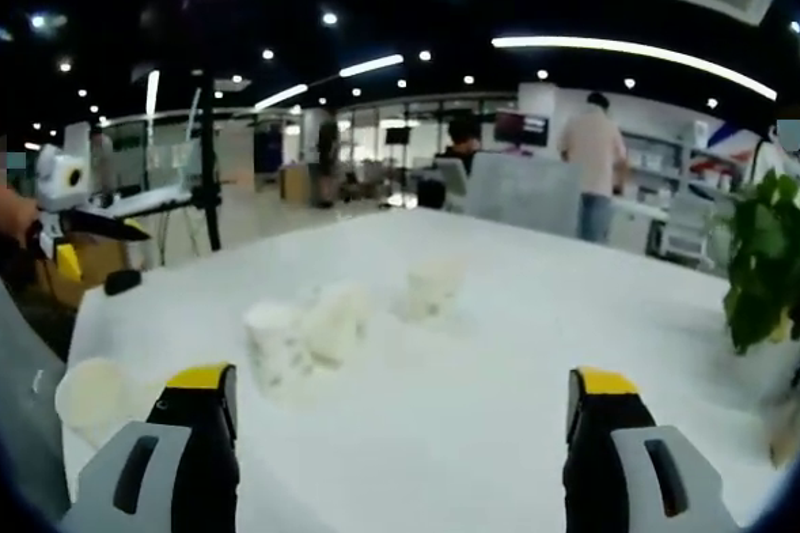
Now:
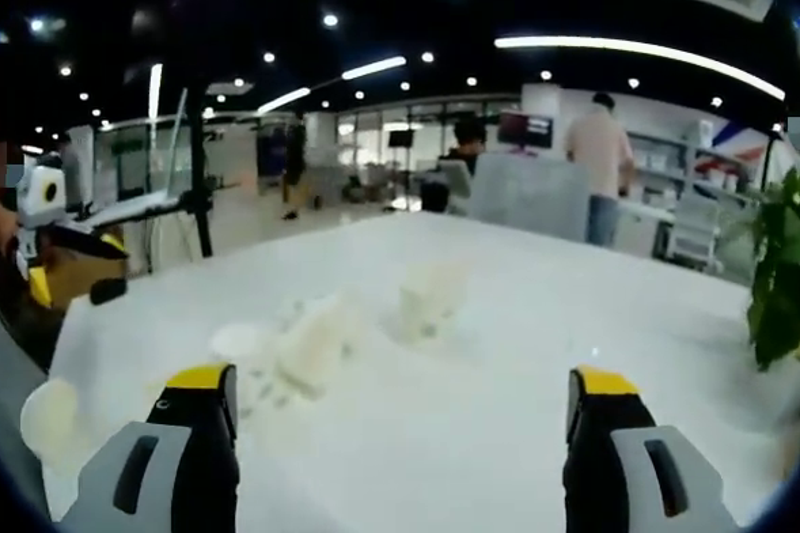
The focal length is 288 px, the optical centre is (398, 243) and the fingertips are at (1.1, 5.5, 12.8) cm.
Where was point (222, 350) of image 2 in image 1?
[241, 335]
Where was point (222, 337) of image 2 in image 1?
[241, 323]
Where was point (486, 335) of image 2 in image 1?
[485, 321]
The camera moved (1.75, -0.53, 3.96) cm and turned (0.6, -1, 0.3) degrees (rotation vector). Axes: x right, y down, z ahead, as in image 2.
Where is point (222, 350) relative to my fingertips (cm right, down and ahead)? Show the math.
Match in image 1: (241, 335)
Lens distortion: too large to triangulate
Depth by eye ≈ 17.6 cm
Right of the camera ≈ -13.3 cm
Down from the camera ≈ 8.0 cm
Offset = (right, down, depth) − fingertips = (-13.3, 8.0, 17.6) − (1.1, 5.5, 12.8) = (-14.4, 2.5, 4.8) cm
Would the fingertips close on that exact spot? no
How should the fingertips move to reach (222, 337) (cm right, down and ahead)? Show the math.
Match in image 1: (241, 323)
Lens distortion: too large to triangulate
Depth by eye ≈ 19.0 cm
Right of the camera ≈ -14.1 cm
Down from the camera ≈ 7.6 cm
Offset = (right, down, depth) − fingertips = (-14.1, 7.6, 19.0) − (1.1, 5.5, 12.8) = (-15.2, 2.1, 6.2) cm
Would the fingertips close on that exact spot? no
